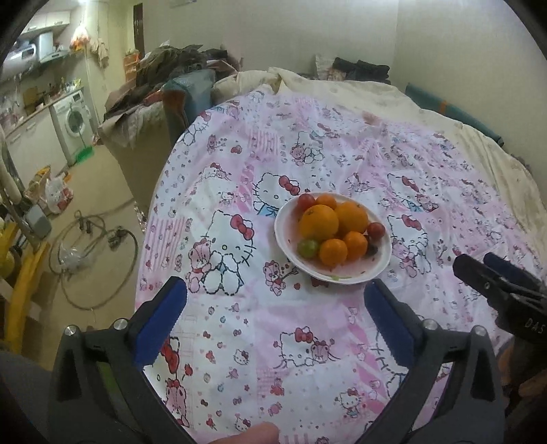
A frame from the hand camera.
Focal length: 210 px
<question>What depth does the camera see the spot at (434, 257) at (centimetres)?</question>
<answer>Looks like 31 cm.</answer>
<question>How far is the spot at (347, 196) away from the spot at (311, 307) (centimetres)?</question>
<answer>It's about 25 cm.</answer>
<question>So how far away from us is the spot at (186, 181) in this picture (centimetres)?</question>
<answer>The spot at (186, 181) sits about 41 cm away.</answer>
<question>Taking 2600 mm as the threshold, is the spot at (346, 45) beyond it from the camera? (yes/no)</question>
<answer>No</answer>
